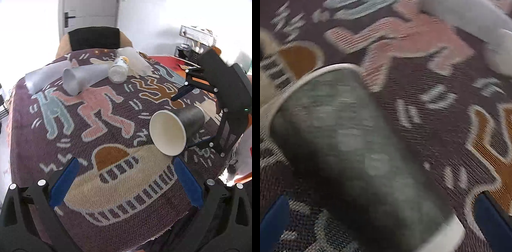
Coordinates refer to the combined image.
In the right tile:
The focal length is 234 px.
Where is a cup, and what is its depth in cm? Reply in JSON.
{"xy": [366, 167], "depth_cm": 12.5}
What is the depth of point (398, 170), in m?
0.13
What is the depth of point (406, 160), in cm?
13.4
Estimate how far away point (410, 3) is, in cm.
35.3
